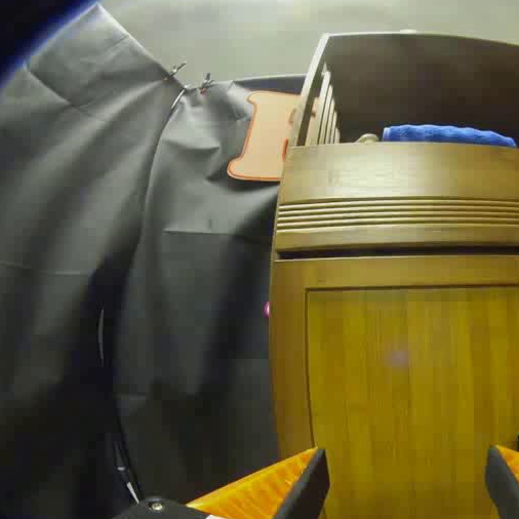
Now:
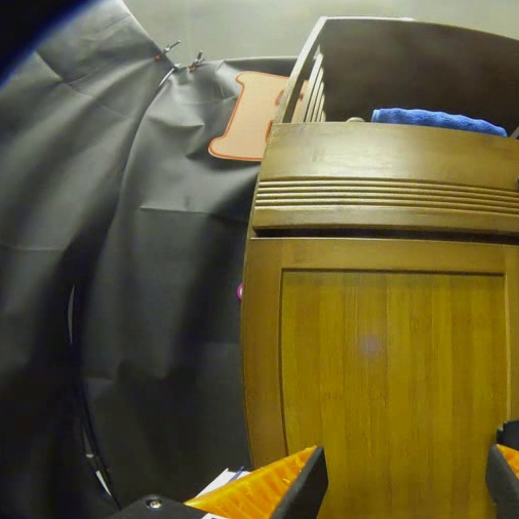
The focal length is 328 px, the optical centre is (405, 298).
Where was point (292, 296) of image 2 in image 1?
[316, 315]
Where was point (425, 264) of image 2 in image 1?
[442, 278]
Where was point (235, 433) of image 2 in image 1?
[267, 446]
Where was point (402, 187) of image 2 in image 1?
[416, 204]
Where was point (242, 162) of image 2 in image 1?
[261, 182]
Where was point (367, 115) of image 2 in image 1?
[379, 132]
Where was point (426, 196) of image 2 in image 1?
[440, 212]
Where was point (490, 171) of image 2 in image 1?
[501, 183]
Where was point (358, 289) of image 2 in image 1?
[379, 305]
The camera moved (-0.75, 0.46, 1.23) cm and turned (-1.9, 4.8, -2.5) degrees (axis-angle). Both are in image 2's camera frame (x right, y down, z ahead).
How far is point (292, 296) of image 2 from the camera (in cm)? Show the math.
Match in image 1: (316, 315)
Lens distortion: small
With the camera's turn undone = (316, 315) rotated by (1.9, -4.8, 2.5) degrees = (285, 300)
Disparity in x = 285 - 292 = -7 px, too small to triangulate
Estimated depth ≈ 26.5 cm
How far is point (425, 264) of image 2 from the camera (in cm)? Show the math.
Match in image 1: (442, 278)
Lens distortion: too large to triangulate
Estimated depth ≈ 29.0 cm
